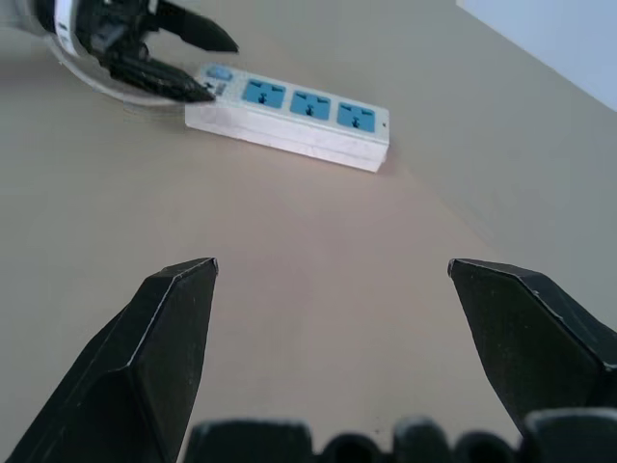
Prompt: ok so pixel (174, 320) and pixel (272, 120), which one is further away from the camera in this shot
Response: pixel (272, 120)

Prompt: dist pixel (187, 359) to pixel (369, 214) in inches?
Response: 10.1 inches

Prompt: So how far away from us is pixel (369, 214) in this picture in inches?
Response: 12.6 inches

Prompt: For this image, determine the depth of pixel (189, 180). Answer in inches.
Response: 11.5 inches

